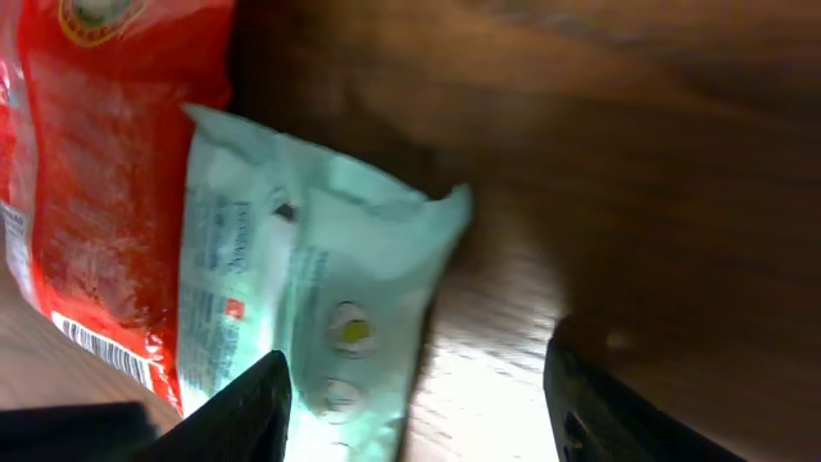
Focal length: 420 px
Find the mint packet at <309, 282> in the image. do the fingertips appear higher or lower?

lower

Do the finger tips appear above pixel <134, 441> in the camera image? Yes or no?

yes

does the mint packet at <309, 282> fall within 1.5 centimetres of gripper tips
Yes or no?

no

